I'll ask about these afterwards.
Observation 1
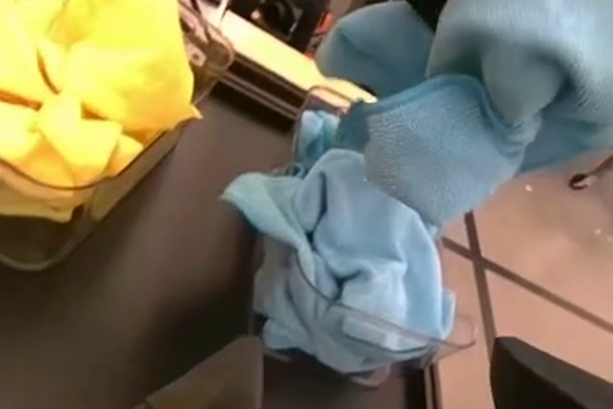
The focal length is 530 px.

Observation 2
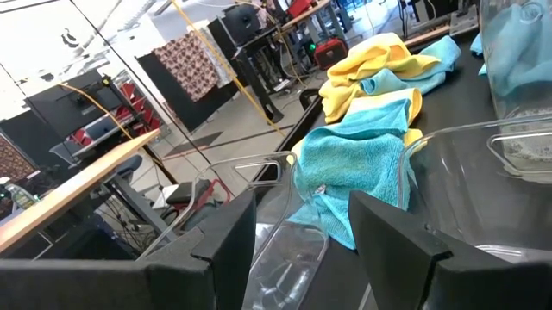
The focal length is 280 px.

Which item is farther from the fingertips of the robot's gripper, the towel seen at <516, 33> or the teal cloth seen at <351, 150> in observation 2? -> The teal cloth.
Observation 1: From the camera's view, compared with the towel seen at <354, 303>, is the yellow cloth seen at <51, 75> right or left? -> Left.
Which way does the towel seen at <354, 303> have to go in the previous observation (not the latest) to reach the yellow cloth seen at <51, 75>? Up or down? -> Up.
